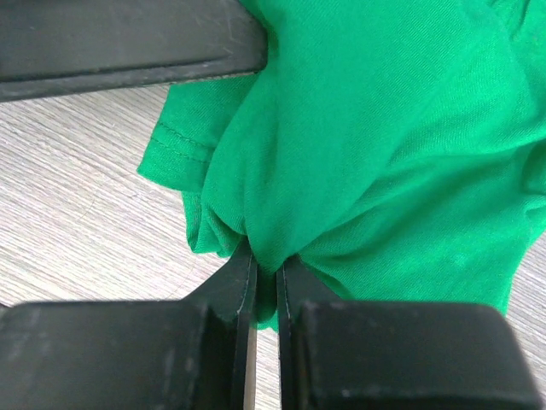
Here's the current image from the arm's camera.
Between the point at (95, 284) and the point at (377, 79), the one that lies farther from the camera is the point at (95, 284).
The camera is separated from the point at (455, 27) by twelve centimetres.
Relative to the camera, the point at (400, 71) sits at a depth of eleven centimetres.
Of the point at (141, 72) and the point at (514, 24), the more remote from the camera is the point at (514, 24).
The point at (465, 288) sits thirteen centimetres from the camera.
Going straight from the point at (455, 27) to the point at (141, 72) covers eleven centimetres.
